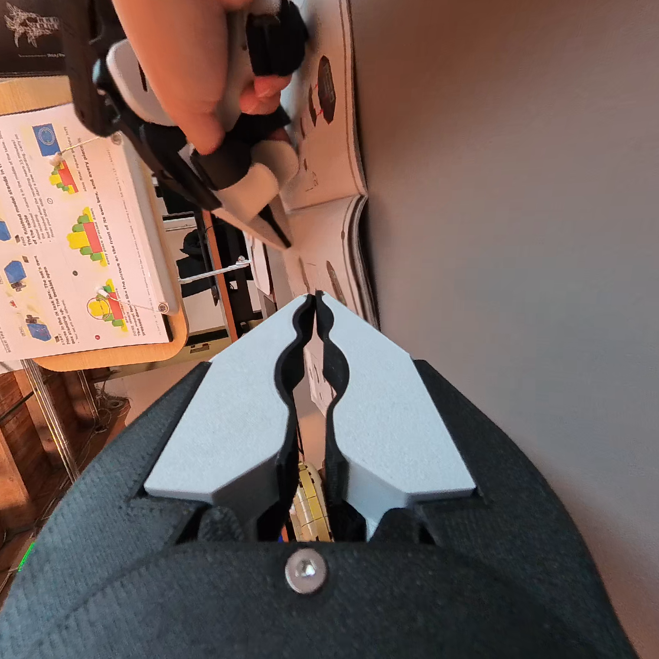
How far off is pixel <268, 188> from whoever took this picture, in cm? 22.6 cm
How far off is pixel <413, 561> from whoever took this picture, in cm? 5.2 cm
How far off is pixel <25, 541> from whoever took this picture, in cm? 351.7 cm
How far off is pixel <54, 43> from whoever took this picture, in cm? 29.8 cm
